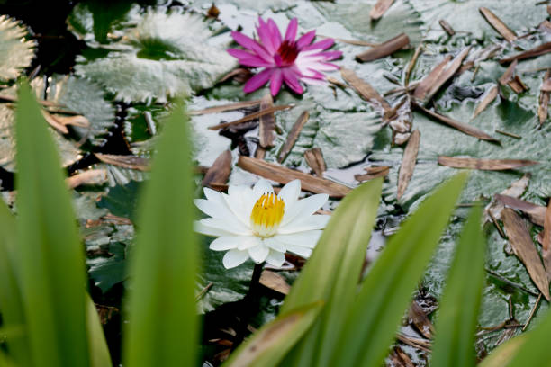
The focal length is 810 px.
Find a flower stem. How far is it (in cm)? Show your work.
Location: (248, 306)
Opposite edges: (233, 350), (261, 263)
Span in pixels = sqrt((261 - 233)^2 + (350 - 263)^2) = 91 px
Real span ≈ 7.3 cm
Distance = focal length * real span / span in pixels = 810 * 7.3 / 91 = 65.0 cm
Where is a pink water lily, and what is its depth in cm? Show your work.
Location: (284, 57)
Opposite edges: (228, 51), (338, 67)
Span in pixels = sqrt((338 - 228)^2 + (67 - 51)^2) = 111 px
Real span ≈ 13.6 cm
Distance = focal length * real span / span in pixels = 810 * 13.6 / 111 = 99.2 cm
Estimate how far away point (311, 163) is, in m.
0.89
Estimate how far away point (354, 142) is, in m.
0.91
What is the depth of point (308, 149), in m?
0.91
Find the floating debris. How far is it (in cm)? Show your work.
Location: (292, 175)
Opposite edges: (238, 161), (347, 192)
Span in pixels = sqrt((347 - 238)^2 + (192 - 161)^2) = 113 px
Real span ≈ 12.3 cm
Distance = focal length * real span / span in pixels = 810 * 12.3 / 113 = 88.2 cm
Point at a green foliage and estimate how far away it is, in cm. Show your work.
Location: (48, 245)
Opposite edges: (23, 83), (61, 363)
Span in pixels = sqrt((61 - 23)^2 + (363 - 83)^2) = 283 px
Real span ≈ 16.7 cm
Distance = focal length * real span / span in pixels = 810 * 16.7 / 283 = 47.8 cm
